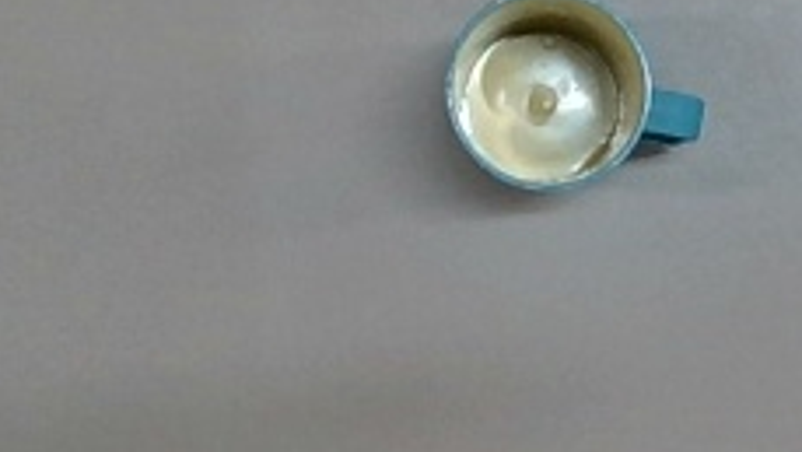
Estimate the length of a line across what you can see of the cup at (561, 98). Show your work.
Actual span: about 9.0 cm
Edge pixels: (488, 169), (630, 33)
Span in pixels = sqrt((630 - 488)^2 + (169 - 33)^2) = 197 px
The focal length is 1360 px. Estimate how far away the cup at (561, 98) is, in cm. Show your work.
Depth = focal length * actual span / span in pixels = 1360 * 9.0 / 197 = 62.1 cm
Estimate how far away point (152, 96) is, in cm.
63.4
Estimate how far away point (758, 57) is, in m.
0.64
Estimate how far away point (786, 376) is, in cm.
64.4
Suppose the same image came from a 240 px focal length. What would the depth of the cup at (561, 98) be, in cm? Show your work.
Depth = focal length * actual span / span in pixels = 240 * 9.0 / 197 = 11.0 cm
